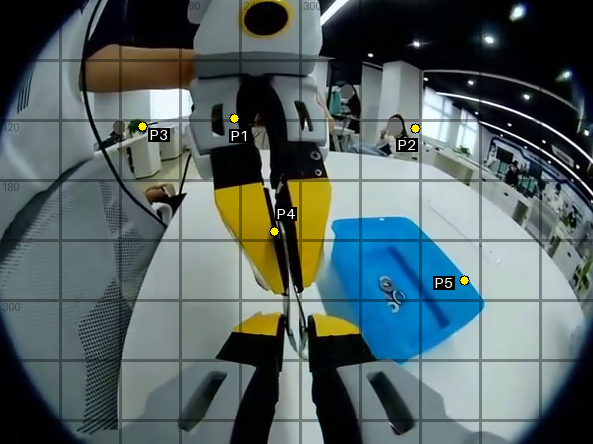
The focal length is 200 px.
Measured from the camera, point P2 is 136.7in away.
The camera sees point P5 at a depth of 5.8in.
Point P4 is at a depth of 3.2in.
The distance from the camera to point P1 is 3.5in.
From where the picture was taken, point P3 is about 97.1in away.
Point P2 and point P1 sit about 188.2in from each other.
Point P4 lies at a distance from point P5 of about 8.2in.
